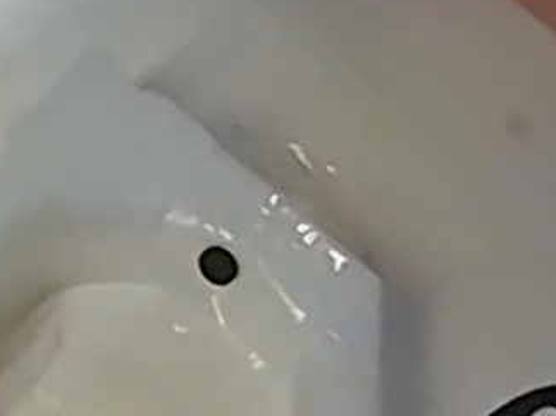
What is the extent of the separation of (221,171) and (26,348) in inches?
2.82

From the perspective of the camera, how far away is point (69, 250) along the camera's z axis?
0.985 ft

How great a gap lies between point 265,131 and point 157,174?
54 millimetres

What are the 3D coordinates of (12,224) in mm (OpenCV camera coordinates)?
(-68, 4, 298)

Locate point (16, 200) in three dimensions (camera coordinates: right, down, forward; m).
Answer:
(-0.067, -0.002, 0.298)

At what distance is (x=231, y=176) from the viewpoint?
308mm

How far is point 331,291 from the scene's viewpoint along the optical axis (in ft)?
0.964

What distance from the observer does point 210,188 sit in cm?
30.4

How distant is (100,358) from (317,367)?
64 millimetres

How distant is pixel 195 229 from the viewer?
299mm

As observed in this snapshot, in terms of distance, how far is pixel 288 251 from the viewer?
0.978ft

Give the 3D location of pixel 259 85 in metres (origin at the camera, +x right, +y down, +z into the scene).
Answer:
(-0.006, -0.036, 0.350)

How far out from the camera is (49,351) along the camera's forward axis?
0.315 m

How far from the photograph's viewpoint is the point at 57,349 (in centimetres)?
31.5

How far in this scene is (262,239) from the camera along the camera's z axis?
0.980 feet
